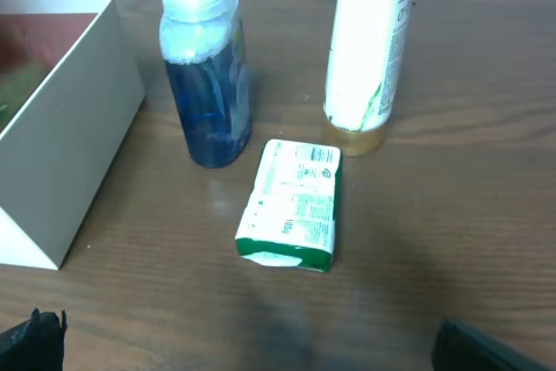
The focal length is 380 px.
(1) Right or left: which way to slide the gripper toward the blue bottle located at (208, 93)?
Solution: Left.
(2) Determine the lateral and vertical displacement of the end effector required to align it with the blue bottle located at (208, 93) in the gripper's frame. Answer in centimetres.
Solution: 2.4 cm to the left and 3.8 cm up.
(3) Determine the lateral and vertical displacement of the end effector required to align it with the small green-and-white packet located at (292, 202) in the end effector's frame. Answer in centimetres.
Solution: 2.8 cm to the right and 2.1 cm down.
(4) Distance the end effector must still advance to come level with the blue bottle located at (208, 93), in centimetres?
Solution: 17.5 cm.
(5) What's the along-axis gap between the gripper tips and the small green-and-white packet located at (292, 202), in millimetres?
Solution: 138 mm.
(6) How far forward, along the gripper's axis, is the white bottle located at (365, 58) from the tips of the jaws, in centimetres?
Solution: 17.4 cm.
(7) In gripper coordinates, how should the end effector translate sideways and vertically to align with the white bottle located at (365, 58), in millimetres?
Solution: 72 mm to the right and 59 mm up.
